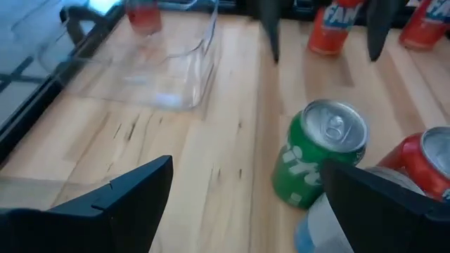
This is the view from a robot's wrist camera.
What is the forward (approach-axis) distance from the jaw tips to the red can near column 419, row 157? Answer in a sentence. Projected onto the approach axis, the distance from the fingertips to the red can near column 419, row 157 comes to 0.061m.
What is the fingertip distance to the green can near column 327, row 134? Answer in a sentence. From the fingertips, the distance to the green can near column 327, row 134 comes to 0.100m.
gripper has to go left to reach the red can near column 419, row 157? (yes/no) no
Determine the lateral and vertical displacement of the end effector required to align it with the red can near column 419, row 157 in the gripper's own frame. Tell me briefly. It's 0.139m right and 0.026m down in the gripper's frame.
